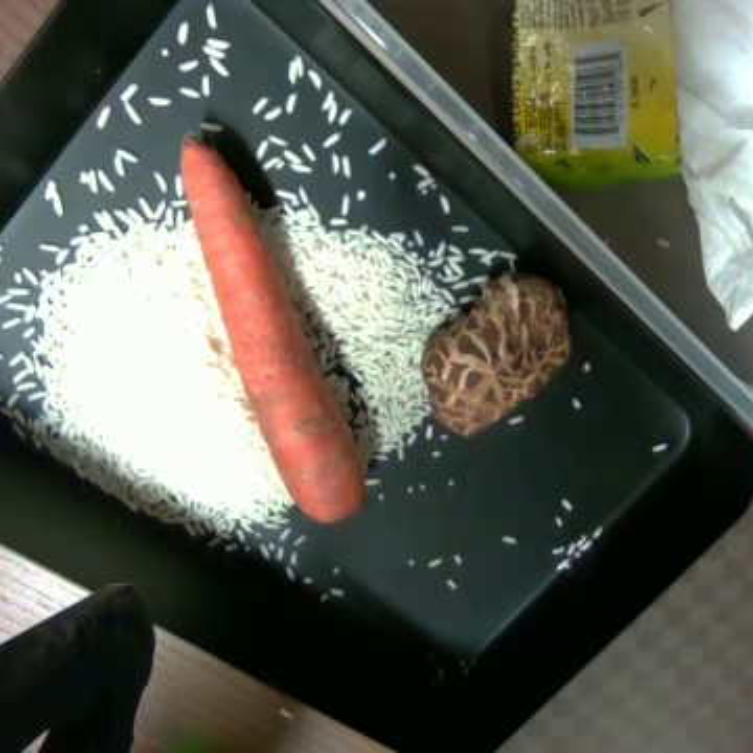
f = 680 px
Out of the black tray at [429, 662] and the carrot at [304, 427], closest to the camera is the carrot.
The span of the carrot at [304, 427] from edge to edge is 2 cm.
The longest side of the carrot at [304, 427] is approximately 13 cm.
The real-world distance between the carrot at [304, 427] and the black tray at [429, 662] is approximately 14 cm.
